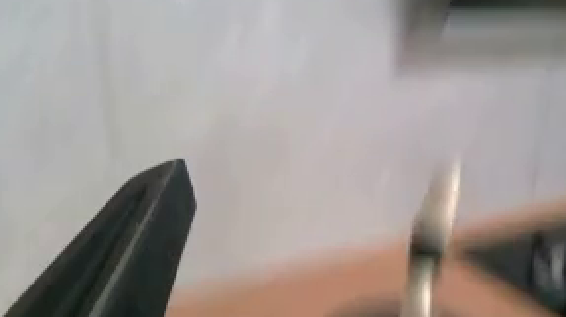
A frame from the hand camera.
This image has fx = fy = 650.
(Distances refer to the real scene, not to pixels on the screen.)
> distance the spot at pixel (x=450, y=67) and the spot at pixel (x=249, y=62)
~35.7 cm
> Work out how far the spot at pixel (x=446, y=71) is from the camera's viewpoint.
About 105.4 cm.
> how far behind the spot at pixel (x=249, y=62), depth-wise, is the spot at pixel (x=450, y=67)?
Depth difference is 15.7 cm.
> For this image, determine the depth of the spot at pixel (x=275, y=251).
That's 102.6 cm.
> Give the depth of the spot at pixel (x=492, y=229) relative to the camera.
113.3 cm from the camera.
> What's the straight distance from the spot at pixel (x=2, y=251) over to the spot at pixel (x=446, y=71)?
Roughly 69.7 cm.
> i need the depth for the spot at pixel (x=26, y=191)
That's 83.3 cm.
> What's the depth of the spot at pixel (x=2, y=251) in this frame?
I'd say 84.5 cm.
